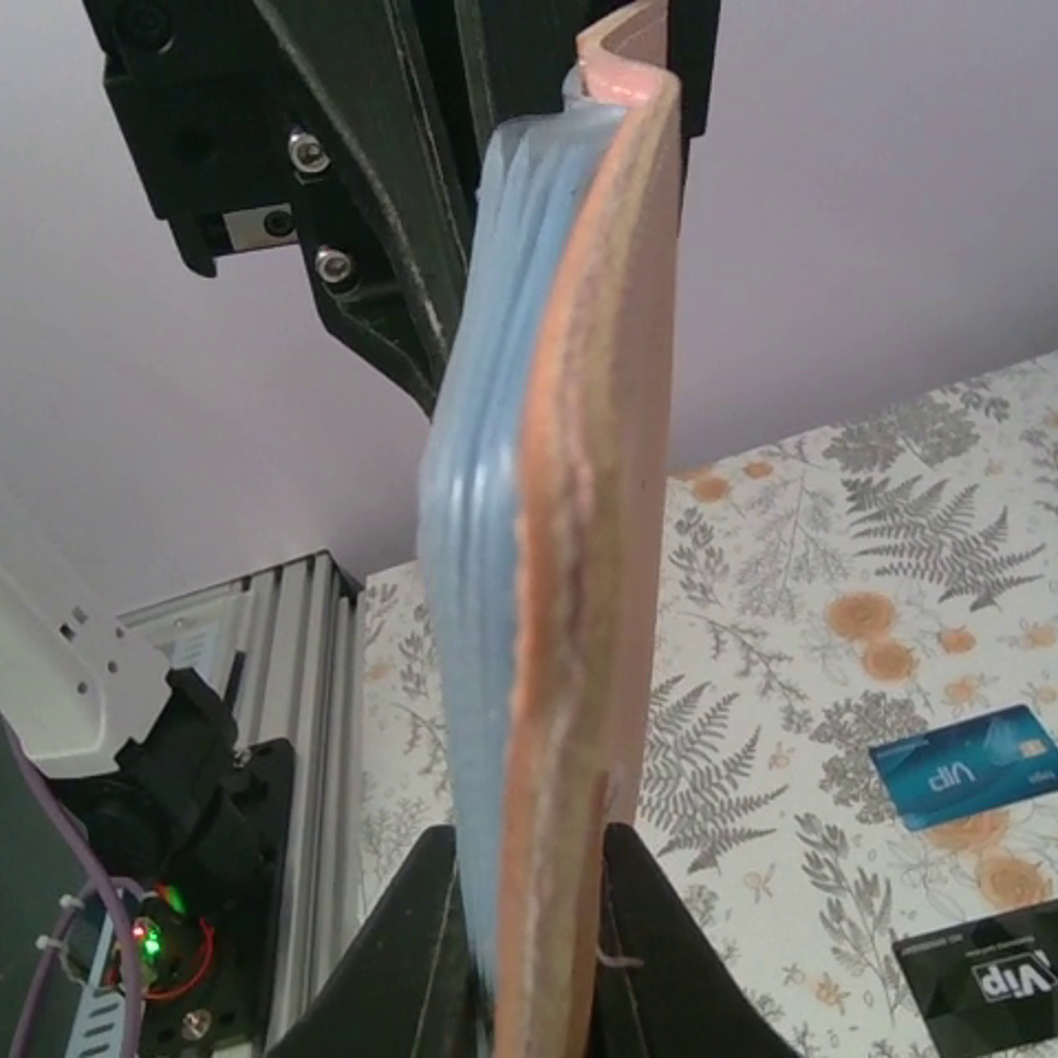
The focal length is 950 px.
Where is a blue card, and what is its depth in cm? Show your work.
Pixel: (981, 761)
Opposite edges: (887, 790), (1054, 742)
Size in the image = sqrt((1054 - 887)^2 + (790 - 742)^2) = 174 px
Actual size ≈ 8.6 cm
Depth = focal length * actual size / size in the image = 950 * 8.6 / 174 = 47.0 cm
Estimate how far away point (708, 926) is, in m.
0.454
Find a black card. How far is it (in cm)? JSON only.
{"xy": [1021, 979], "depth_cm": 39.3}
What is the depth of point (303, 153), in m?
0.147
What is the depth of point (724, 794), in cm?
50.8
